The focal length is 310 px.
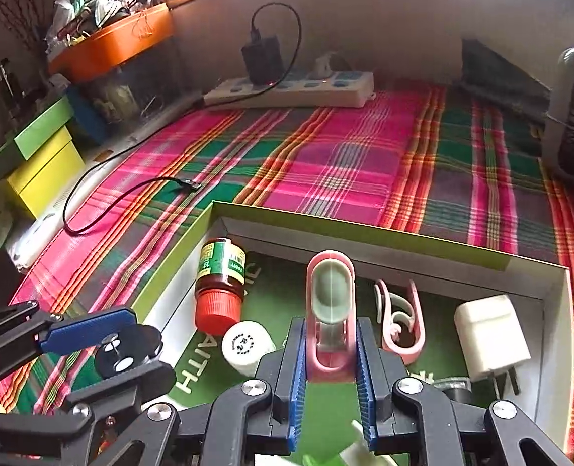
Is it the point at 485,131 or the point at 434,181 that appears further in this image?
the point at 485,131

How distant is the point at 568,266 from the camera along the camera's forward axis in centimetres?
15.1

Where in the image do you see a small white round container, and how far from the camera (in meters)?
(246, 347), 0.155 meters

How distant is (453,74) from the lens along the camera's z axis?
352 mm

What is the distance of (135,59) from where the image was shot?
17.68 inches

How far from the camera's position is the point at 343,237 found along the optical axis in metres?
0.187

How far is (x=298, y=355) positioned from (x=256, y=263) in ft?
0.427

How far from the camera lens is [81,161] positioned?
1.580 ft

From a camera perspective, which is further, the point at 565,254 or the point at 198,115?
the point at 198,115

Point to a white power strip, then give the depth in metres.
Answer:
[289,88], 0.390 metres

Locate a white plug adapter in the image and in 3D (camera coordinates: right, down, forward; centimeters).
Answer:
(491, 338), at (9.9, 5.1, 12.2)

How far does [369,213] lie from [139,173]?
30.8cm

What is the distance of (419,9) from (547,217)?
0.322 metres

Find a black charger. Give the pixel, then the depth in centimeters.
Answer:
(261, 59), 39.1 centimeters

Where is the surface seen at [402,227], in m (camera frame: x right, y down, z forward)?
(0.083, -0.004, 0.213)

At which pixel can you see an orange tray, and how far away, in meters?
[112,43], 0.386 meters

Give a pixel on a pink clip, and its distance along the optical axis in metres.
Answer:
(330,310), 0.103 metres

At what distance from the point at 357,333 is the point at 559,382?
0.363 ft

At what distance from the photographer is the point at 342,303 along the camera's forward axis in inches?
4.10

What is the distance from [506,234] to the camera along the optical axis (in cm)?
18.5

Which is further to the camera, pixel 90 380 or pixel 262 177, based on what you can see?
pixel 262 177

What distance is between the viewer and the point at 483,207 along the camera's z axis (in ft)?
0.678

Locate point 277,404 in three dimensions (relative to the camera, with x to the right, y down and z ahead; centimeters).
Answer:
(-0.4, 4.5, 7.3)
